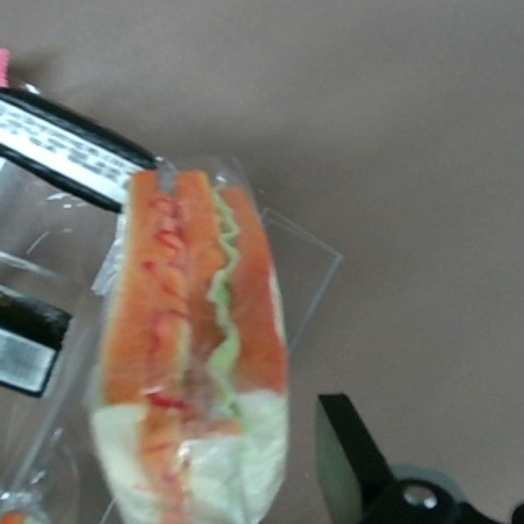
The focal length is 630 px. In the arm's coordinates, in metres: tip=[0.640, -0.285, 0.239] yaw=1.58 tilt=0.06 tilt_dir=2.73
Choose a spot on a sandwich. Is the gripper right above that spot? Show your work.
Sandwich: at (192, 357)
Spot straight below the gripper: (141, 402)
Error right in the picture ≈ 0.013 m
Error up in the picture ≈ 0.009 m
Picture right, in the arm's axes = (cos(yaw), sin(yaw)) = (cos(1.58), sin(1.58)) = (-0.009, 1.000)
Picture up, in the arm's axes = (-sin(yaw), cos(yaw)) = (-1.000, -0.009)
Move = error right × picture right + error up × picture up = 0.013 × (-0.009, 1.000) + 0.009 × (-1.000, -0.009) = (-0.009, 0.013) m
Goal = tip + move = (0.640, -0.285) + (-0.009, 0.013) = (0.631, -0.272) m
Length of the move = √((-0.009)² + 0.013²) = 0.016 m
Lined up (within 0.02 m)? 0.016 < 0.02, so yes
